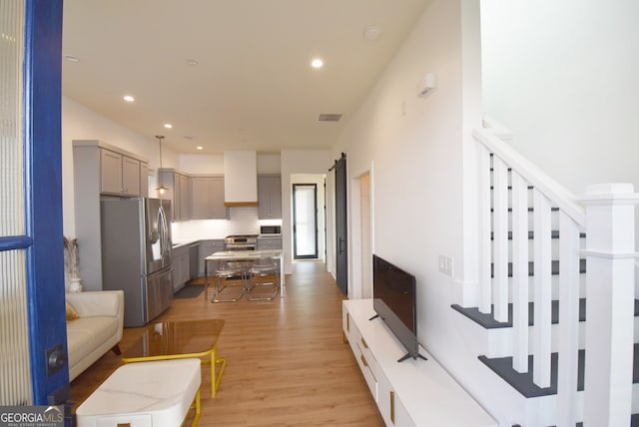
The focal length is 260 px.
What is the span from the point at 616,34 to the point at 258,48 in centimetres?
290

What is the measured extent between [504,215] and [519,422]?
956mm

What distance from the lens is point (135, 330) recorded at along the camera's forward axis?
3.60 metres

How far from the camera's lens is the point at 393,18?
2.08m

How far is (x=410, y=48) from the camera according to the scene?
2.21 m

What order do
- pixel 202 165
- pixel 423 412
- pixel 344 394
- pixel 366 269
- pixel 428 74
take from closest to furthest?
1. pixel 423 412
2. pixel 428 74
3. pixel 344 394
4. pixel 366 269
5. pixel 202 165

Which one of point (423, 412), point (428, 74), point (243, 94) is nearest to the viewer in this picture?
point (423, 412)

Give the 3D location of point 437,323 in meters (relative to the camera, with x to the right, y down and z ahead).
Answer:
(0.86, 0.81, 1.91)

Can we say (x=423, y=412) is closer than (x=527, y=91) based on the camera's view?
Yes

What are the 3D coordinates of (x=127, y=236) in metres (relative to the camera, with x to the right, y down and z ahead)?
(-2.67, 0.33, 3.63)

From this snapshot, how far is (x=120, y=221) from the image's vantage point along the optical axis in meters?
3.62

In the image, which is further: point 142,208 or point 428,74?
point 142,208

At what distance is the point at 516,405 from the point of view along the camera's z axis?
1.22m

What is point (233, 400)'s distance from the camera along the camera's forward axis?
2188 millimetres

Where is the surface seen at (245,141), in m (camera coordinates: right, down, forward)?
(-1.61, -1.56, 5.64)

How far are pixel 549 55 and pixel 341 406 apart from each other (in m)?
3.56

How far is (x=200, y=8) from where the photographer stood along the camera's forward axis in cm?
195

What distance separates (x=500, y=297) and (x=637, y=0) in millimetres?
2547

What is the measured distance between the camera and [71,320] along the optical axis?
2.75 metres

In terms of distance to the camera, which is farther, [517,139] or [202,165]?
[202,165]

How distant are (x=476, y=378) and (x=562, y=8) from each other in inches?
127

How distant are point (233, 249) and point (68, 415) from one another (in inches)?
215

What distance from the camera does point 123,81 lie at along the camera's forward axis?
3006 millimetres
